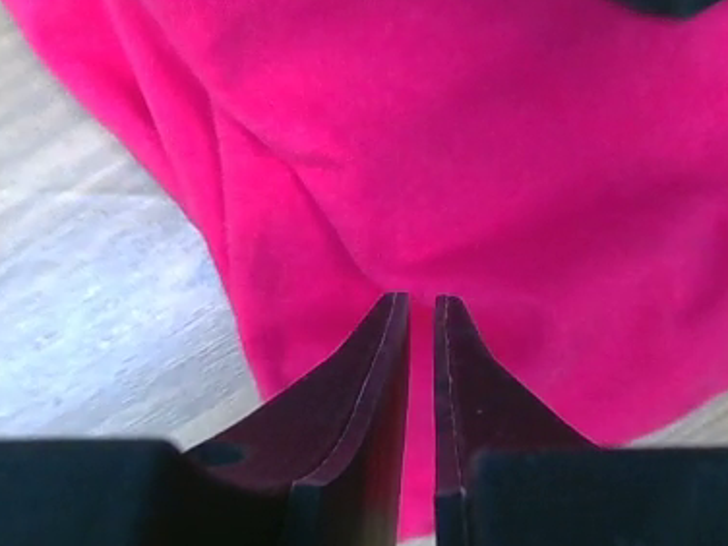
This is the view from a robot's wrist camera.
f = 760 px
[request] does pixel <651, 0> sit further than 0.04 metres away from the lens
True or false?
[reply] true
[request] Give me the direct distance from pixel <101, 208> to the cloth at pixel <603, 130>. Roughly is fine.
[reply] 0.13 metres or so.
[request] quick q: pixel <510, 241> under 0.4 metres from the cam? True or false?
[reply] true
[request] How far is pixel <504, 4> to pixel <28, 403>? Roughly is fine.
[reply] Around 0.16 metres.
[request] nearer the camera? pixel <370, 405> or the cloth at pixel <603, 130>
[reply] It looks like pixel <370, 405> is nearer.
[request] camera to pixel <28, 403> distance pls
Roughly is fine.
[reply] Maybe 0.21 metres.
